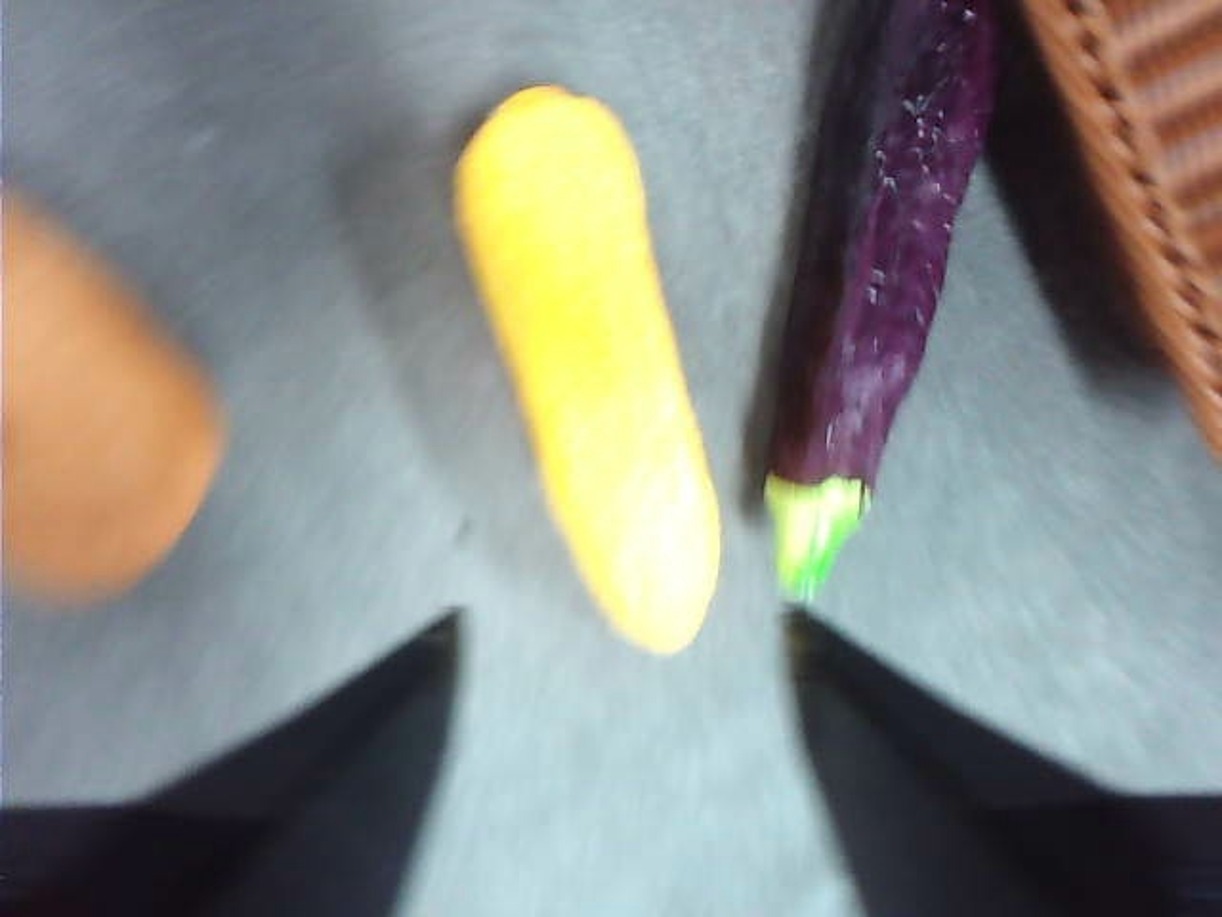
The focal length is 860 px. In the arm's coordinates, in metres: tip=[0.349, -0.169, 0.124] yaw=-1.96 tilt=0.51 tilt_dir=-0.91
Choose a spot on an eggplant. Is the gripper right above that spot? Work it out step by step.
Eggplant: pixel (892, 163)
Spot straight below the gripper: (522, 588)
Error right in the picture ~ 0.095 m
Error up in the picture ~ 0.114 m
Picture right, in the arm's axes = (cos(yaw), sin(yaw)) = (cos(-1.96), sin(-1.96)) = (-0.379, -0.925)
Picture up, in the arm's axes = (-sin(yaw), cos(yaw)) = (0.925, -0.379)
Move = error right * picture right + error up * picture up = 0.095 * (-0.379, -0.925) + 0.114 * (0.925, -0.379) = (0.069, -0.131) m
New position = tip + move = (0.349, -0.169) + (0.069, -0.131) = (0.418, -0.300) m
Distance to move = sqrt(0.069**2 + (-0.131)**2) = 0.148 m
Lined up (within 0.02 m)? 0.148 >= 0.02, so no
